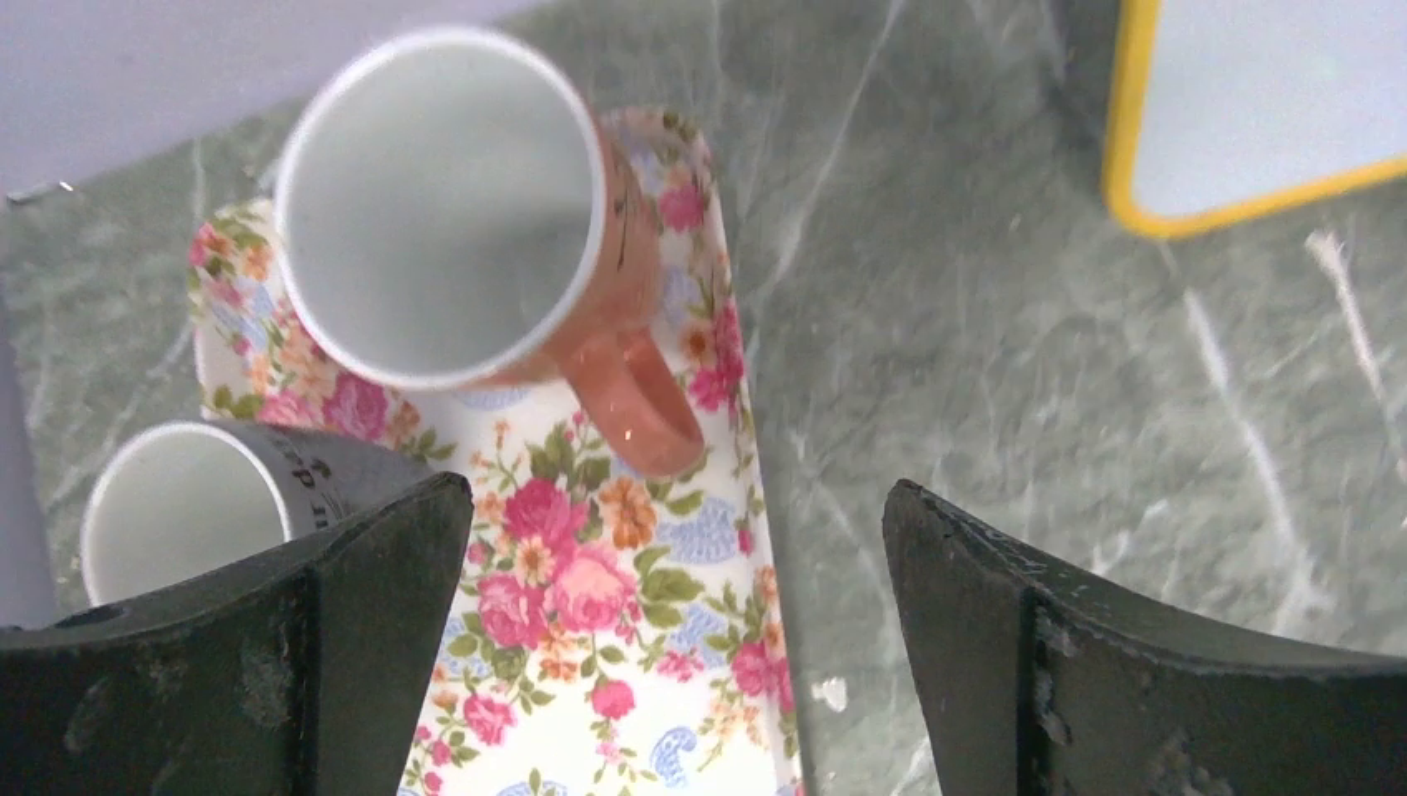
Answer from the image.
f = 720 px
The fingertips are 4.1in off the work surface.
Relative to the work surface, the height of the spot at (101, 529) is 3.6in.
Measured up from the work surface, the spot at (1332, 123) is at 1.6in.
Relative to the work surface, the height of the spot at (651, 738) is 0.0in.
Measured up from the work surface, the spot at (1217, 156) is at 1.7in.
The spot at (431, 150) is 3.3in above the work surface.
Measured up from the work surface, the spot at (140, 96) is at 0.6in.
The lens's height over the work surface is 9.8in.
